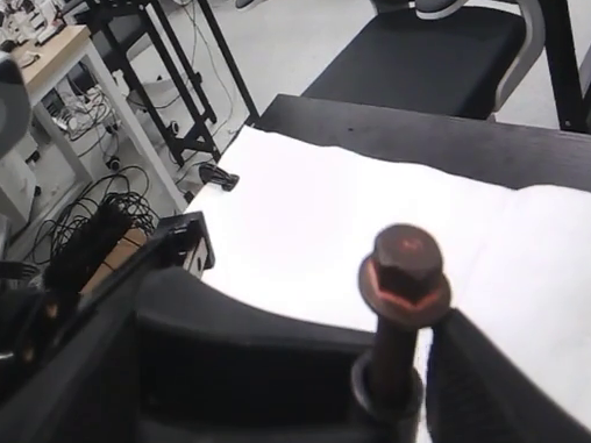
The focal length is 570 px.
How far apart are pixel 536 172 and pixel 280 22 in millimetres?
2235

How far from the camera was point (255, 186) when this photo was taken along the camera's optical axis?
0.593 m

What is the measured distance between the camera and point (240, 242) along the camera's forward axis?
54.3cm

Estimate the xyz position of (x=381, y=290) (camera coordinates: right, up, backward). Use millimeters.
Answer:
(15, -12, -98)

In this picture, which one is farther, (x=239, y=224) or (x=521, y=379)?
(x=239, y=224)

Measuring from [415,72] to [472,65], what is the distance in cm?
10.8

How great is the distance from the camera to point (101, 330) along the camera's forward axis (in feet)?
0.344

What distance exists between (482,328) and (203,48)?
2.232 metres

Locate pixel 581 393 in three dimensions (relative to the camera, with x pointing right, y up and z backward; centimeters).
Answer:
(15.8, -9.4, -32.8)

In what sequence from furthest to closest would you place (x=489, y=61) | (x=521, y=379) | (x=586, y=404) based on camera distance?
(x=489, y=61) > (x=586, y=404) > (x=521, y=379)

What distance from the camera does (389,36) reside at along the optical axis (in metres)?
1.221

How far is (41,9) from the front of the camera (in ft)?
4.472

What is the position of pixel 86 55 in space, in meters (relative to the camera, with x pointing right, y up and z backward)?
(-0.488, 0.388, -1.294)

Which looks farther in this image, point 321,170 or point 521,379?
point 321,170

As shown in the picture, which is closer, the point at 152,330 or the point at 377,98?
the point at 152,330

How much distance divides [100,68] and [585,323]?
123.9cm

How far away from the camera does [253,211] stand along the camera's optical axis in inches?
22.29

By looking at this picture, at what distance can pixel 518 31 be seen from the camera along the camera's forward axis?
41.93 inches

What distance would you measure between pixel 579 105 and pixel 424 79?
17.28 inches

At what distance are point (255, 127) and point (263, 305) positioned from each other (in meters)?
0.274

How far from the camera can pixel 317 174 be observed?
22.08 inches

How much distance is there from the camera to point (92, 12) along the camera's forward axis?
1.644m

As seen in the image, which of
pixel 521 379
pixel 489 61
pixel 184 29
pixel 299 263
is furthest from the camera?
pixel 184 29
